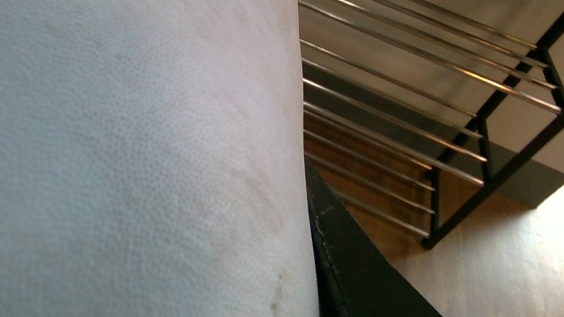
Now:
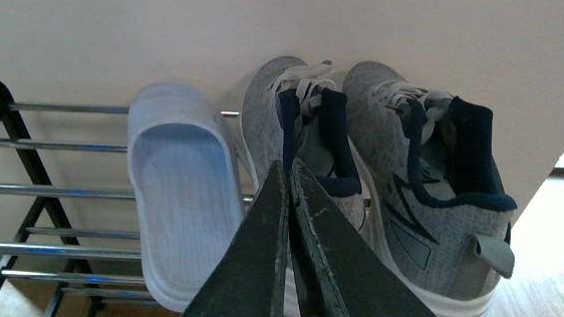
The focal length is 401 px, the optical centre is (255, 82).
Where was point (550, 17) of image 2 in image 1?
out of view
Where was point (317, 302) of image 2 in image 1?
on the gripper
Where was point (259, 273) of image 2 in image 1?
on the gripper
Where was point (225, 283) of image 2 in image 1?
on the gripper
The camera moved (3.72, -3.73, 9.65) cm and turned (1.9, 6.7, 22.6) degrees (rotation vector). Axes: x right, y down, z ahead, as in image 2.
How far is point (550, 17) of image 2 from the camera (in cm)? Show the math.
In image 1: out of view, so can't triangulate
Depth by eye ≈ 42.9 cm
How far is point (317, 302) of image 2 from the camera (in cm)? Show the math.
In image 1: it moves with the camera, so can't triangulate
Depth by eye ≈ 7.0 cm
